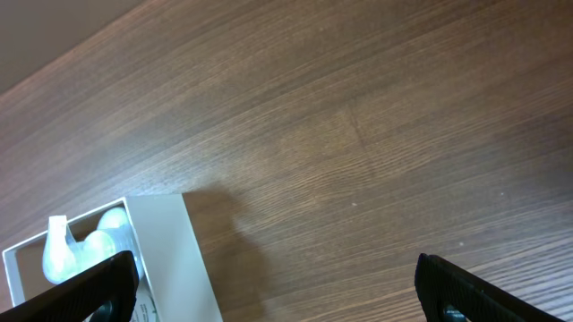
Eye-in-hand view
**What's the depth of the surface at (500,266) in this frame? Measure in millimeters. Roughly is fine.**
304 mm or so.

**please estimate depth for the surface at (208,39)
Measure in millimeters. Roughly is fine.**
I'd say 411 mm.

**In this picture, how far from the camera is the surface at (337,184)? Measure in millimeters. Roughly is fine.**
Its depth is about 352 mm.

**How far does the surface at (37,267) lie from the point of view of this shot? Measure in millimeters. Roughly is fine.**
It's roughly 346 mm from the lens.

**What depth would a depth sensor at the camera report for the surface at (333,188)? Measure in millimeters. Roughly is fine.**
353 mm.

**At what distance from the camera does the surface at (388,281) appear? Measure in millimeters. Roughly is fine.**
Somewhere near 330 mm.

**Camera-to-surface at (463,19) range? Measure in millimeters. Roughly is fine.**
About 332 mm from the camera.

